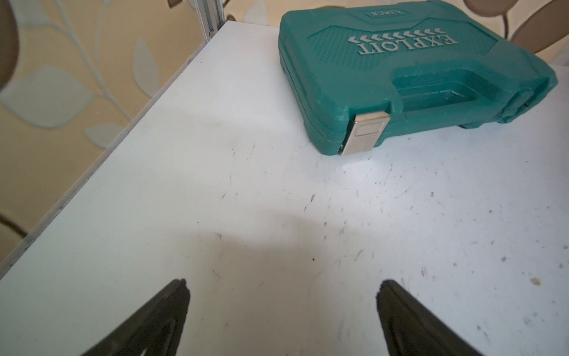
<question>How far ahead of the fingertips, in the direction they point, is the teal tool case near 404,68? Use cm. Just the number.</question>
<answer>14.7</answer>
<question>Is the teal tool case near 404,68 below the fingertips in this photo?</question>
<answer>no</answer>
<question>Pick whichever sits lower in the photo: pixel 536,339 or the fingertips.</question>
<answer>pixel 536,339</answer>
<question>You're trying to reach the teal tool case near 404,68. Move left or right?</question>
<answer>right</answer>
